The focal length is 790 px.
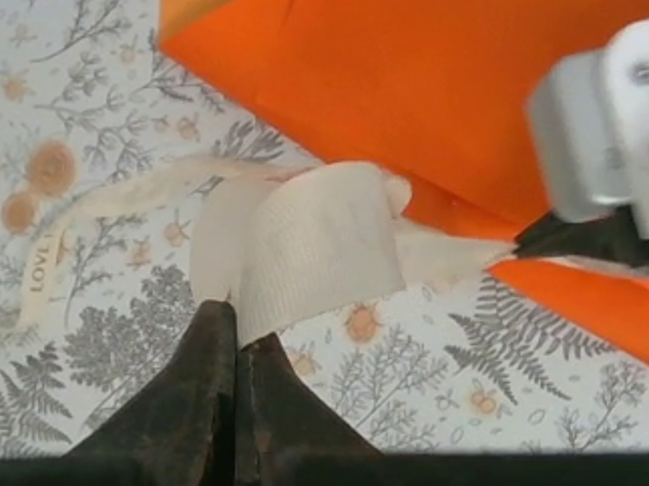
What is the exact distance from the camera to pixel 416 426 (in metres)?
0.475

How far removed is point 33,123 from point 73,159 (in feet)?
0.140

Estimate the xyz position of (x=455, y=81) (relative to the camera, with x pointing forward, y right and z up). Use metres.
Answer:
(0.420, 0.067, 0.085)

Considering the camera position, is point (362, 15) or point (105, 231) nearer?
point (362, 15)

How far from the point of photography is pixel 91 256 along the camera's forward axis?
1.726 feet

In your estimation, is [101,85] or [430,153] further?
[101,85]

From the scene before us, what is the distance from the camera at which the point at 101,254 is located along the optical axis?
20.64 inches

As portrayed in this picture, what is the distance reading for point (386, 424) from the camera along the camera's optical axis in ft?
1.569

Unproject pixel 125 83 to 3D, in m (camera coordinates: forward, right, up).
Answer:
(0.518, -0.134, 0.108)

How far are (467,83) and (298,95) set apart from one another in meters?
0.095

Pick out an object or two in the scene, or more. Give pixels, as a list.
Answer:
- ribbon [308,246]

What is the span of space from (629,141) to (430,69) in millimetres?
231

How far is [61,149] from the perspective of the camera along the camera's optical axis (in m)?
0.531

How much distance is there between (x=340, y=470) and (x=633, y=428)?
45.2 cm

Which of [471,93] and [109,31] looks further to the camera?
[109,31]

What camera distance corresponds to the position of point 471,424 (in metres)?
0.467

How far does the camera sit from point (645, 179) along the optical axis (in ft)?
0.667

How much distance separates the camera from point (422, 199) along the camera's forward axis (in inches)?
17.31
